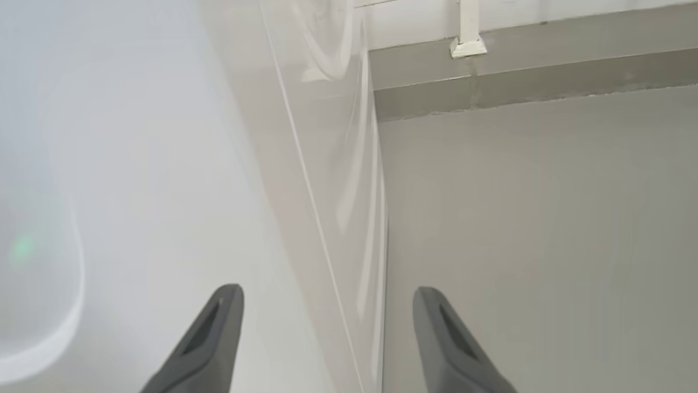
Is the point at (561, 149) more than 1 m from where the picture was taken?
No

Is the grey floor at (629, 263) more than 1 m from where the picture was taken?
No

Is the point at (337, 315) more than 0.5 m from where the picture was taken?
No

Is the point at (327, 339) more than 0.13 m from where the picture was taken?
Yes

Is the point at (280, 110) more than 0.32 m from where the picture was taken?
No

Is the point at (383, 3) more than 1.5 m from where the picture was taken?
No

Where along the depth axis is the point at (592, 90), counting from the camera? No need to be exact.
That's 0.87 m.

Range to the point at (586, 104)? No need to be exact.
Depth: 0.85 m.

